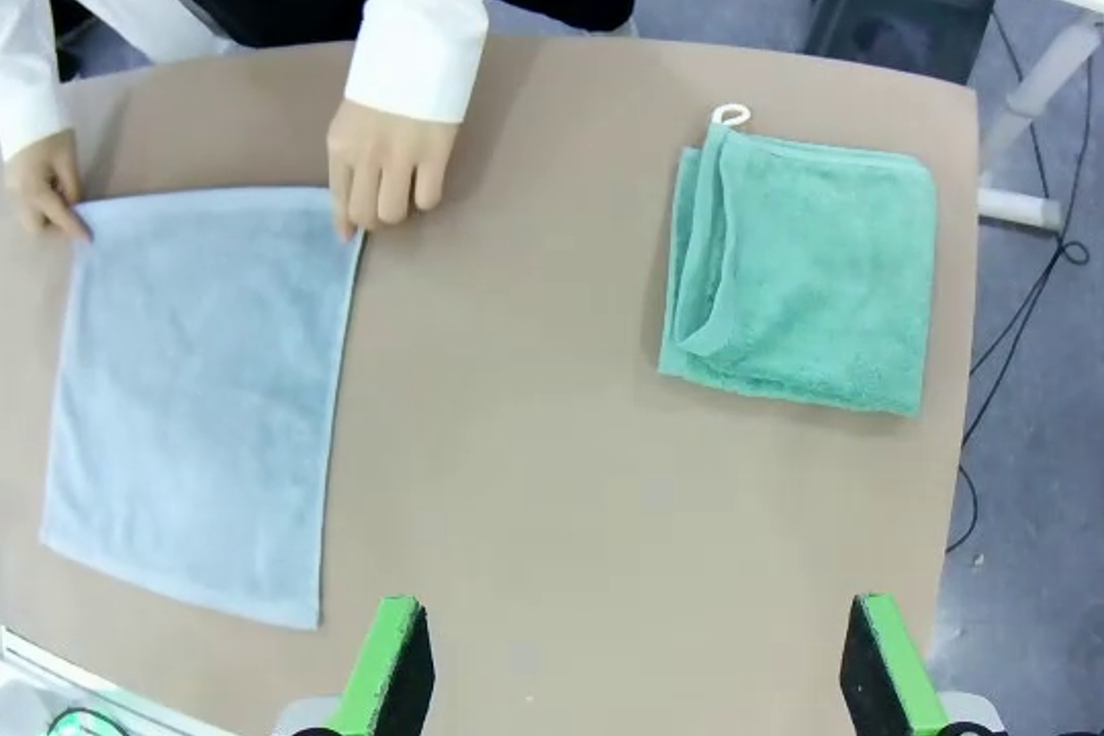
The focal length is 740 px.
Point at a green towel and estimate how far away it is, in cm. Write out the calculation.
Pixel: (800, 240)
Edges: (671, 252), (931, 286)
Size in the image = √((931 − 671)² + (286 − 252)²) = 262 px
Physical size ≈ 17.7 cm
Depth = focal length × physical size / size in the image = 740 × 17.7 / 262 = 50.0 cm
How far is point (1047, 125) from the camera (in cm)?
131.7
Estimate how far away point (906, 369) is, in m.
0.456
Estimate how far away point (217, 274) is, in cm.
55.5
